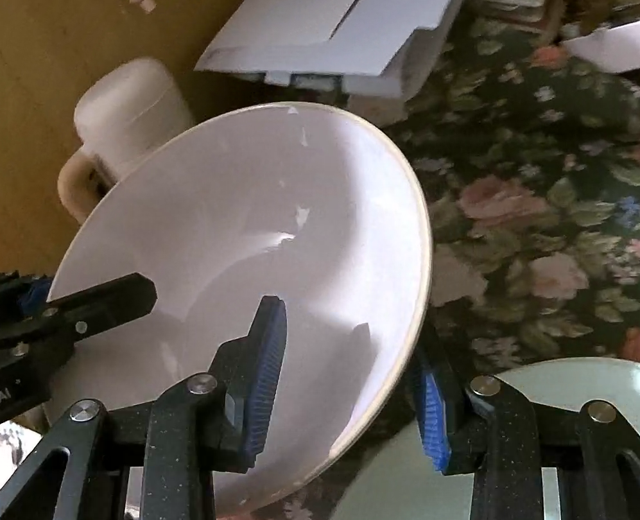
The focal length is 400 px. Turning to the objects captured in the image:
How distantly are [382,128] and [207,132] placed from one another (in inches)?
6.73

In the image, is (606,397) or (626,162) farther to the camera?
(626,162)

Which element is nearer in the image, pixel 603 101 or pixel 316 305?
pixel 316 305

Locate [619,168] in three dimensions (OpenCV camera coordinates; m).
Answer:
(0.218, -0.060, 0.223)

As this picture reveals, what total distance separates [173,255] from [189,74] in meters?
0.21

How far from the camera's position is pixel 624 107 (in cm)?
19.1

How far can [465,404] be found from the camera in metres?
0.08

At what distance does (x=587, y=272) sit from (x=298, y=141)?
0.592 ft

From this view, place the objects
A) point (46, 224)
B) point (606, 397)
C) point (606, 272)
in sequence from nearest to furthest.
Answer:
point (606, 397) < point (606, 272) < point (46, 224)

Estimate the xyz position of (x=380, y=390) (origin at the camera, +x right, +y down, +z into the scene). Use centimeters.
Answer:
(1.3, 2.9, 8.4)

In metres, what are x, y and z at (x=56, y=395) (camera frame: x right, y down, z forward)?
(-0.100, 0.054, 0.121)

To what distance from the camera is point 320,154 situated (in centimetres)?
14.2

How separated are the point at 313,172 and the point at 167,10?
24.6cm

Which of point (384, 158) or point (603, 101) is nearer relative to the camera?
point (384, 158)

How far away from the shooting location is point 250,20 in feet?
0.89

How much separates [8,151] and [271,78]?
21.4 cm

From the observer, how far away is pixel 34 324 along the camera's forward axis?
0.370 feet

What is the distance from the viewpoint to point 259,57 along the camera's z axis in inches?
9.54

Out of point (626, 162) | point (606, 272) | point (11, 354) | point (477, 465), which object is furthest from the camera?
point (626, 162)

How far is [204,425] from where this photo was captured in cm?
7.3

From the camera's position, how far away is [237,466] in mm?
70

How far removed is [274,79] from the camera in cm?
24.4

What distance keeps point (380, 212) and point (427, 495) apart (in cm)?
12.5
